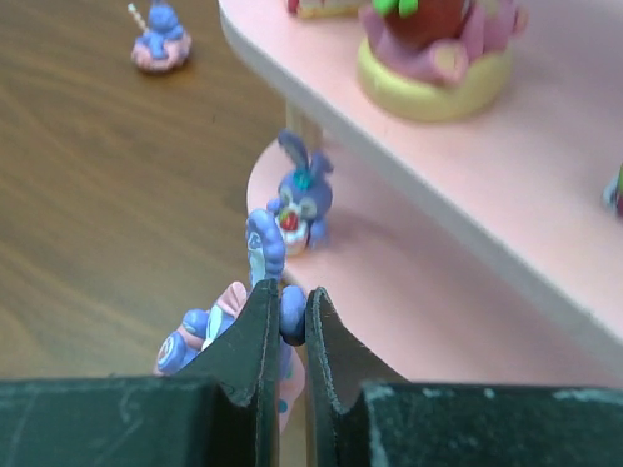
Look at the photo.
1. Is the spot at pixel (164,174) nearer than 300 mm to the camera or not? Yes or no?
no
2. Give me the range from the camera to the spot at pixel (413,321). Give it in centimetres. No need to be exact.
32 cm
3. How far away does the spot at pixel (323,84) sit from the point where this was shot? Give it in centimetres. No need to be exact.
20 cm
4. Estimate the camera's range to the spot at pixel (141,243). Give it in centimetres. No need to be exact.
38 cm
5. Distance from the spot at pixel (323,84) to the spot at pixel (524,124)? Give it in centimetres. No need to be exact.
8 cm
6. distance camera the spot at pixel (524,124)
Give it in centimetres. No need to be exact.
19 cm
